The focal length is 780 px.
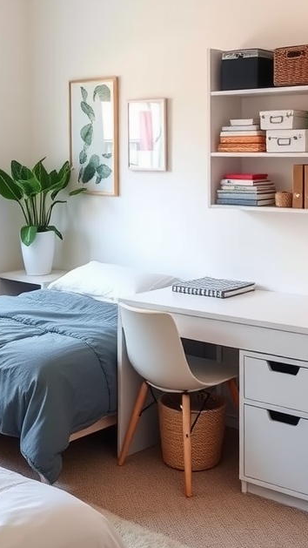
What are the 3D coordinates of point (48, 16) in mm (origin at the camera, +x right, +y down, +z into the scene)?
(-671, -1633, 4854)

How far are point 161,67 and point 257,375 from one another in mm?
1896

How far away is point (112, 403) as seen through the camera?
359 centimetres

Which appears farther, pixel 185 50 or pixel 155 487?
pixel 185 50

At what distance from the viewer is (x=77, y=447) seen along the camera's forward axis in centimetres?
387

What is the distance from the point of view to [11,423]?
3.32 m

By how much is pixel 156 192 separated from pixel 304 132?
3.90 feet

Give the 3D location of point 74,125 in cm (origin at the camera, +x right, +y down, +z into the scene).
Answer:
(-49, -92, 479)

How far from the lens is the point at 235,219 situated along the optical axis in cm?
404

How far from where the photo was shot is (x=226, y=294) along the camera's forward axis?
12.0ft

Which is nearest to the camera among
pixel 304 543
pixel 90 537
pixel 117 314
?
pixel 90 537

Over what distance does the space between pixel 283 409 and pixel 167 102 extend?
187 centimetres

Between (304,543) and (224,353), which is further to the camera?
(224,353)

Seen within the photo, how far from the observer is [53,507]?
1.85 meters

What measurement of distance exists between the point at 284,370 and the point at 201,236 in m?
1.14

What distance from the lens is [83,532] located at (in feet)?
5.99

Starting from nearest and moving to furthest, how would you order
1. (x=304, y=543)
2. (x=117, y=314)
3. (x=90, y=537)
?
(x=90, y=537)
(x=304, y=543)
(x=117, y=314)

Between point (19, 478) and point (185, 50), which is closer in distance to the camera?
point (19, 478)

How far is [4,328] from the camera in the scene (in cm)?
376

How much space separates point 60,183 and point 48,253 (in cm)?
43

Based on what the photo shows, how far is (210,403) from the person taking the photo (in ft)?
12.2

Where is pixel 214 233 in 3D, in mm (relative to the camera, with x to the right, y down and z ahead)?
(320, -212, 4150)

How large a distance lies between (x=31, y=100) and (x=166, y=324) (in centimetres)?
242
